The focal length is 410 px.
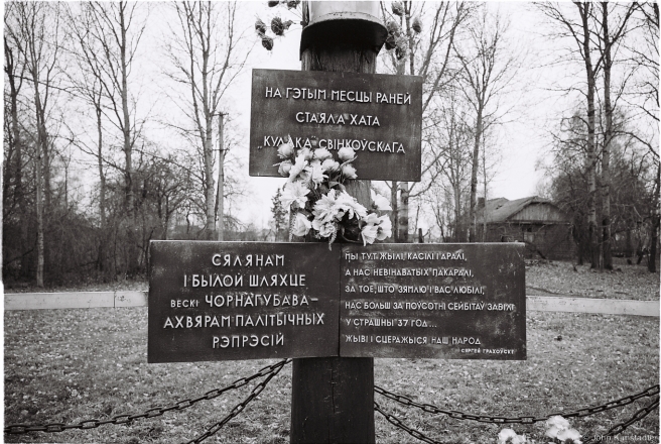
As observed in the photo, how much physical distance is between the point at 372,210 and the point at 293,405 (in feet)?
4.79

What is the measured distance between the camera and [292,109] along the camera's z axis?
292 centimetres

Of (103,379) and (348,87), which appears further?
(103,379)

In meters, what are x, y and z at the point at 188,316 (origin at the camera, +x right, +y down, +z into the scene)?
(-0.93, 0.62, 2.68)

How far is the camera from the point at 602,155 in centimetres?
1925

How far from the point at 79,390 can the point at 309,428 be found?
153 inches

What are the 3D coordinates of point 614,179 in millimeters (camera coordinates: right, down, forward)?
(14369, -2169, 20766)

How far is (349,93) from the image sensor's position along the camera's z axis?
2.94m

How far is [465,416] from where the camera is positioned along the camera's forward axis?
10.1 feet

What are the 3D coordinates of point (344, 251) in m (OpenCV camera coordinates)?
(0.09, 0.20, 2.83)

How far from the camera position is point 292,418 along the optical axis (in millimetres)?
2842

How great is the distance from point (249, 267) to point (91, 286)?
16710 millimetres

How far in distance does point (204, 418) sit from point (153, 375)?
5.55 ft

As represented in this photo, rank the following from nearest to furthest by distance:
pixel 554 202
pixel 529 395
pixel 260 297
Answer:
pixel 260 297, pixel 529 395, pixel 554 202

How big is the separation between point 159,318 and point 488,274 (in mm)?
2218

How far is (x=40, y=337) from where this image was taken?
786 cm

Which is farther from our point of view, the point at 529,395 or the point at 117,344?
the point at 117,344

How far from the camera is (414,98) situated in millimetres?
3010

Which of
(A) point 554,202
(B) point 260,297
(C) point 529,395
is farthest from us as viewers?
(A) point 554,202

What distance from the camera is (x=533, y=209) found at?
43969 mm

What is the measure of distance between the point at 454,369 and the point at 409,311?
3.93m

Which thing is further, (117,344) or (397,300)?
(117,344)

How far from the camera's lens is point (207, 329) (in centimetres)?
269
